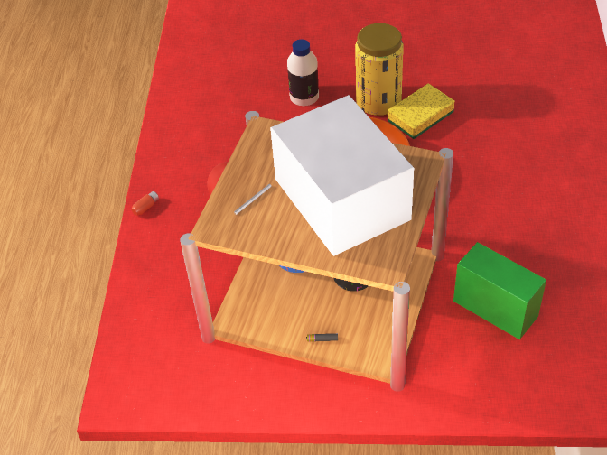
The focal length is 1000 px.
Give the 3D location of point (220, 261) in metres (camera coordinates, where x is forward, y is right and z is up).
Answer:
(1.551, -0.128, -0.052)

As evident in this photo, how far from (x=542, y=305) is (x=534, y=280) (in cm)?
9.6

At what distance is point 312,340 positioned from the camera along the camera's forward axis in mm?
1426

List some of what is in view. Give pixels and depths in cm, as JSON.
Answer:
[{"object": "plug", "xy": [144, 203], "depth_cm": 161.2}, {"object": "box", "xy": [499, 290], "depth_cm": 138.6}, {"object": "battery", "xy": [322, 337], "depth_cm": 142.4}]

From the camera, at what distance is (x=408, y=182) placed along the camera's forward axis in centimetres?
123.3

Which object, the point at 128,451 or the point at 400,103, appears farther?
the point at 128,451

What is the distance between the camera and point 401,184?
1228 mm

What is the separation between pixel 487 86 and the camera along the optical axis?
5.852 ft

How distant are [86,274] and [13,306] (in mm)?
210

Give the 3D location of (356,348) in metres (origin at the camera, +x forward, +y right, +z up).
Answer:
(1.420, 0.075, -0.173)

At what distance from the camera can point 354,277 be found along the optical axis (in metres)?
1.24

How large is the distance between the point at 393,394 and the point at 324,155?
0.36 m

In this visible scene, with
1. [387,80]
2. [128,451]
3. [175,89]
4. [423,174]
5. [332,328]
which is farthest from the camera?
[128,451]

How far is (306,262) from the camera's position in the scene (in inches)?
49.39

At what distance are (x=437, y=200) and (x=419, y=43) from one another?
0.54 meters

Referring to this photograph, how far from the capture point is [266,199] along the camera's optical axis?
1327mm

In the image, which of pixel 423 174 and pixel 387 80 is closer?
pixel 423 174

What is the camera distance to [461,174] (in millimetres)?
1646
